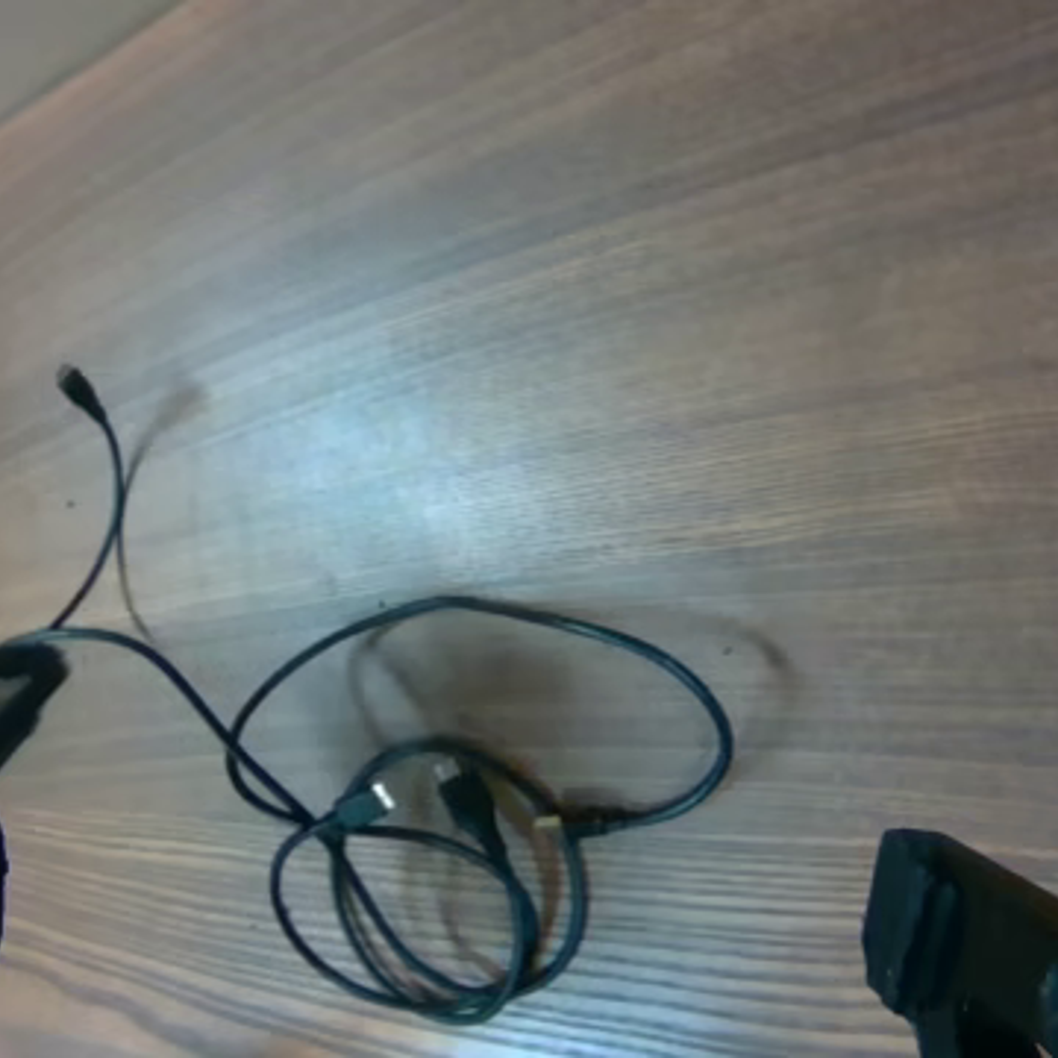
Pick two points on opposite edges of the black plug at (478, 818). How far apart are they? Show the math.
Physical size ≈ 5.4 cm
Endpoints: (448, 759), (500, 861)
Apparent size = √((500 - 448)² + (861 - 759)²) = 114 px
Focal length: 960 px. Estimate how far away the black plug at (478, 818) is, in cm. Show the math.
Depth = focal length · physical size / apparent size = 960 · 5.4 / 114 = 45.5 cm
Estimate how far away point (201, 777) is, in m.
0.566
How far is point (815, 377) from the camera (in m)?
0.378
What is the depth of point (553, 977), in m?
0.432
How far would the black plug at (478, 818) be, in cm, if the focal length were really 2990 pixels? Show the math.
Depth = focal length · physical size / apparent size = 2990 · 5.4 / 114 = 141.6 cm
